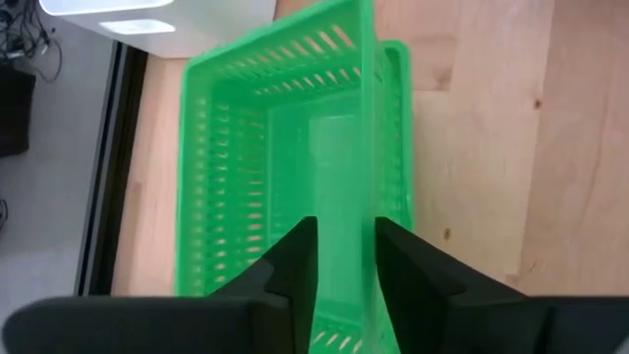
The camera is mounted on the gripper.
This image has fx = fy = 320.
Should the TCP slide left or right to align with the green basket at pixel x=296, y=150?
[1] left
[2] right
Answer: [1] left
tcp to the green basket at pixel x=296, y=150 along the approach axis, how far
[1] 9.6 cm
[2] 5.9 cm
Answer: [1] 9.6 cm
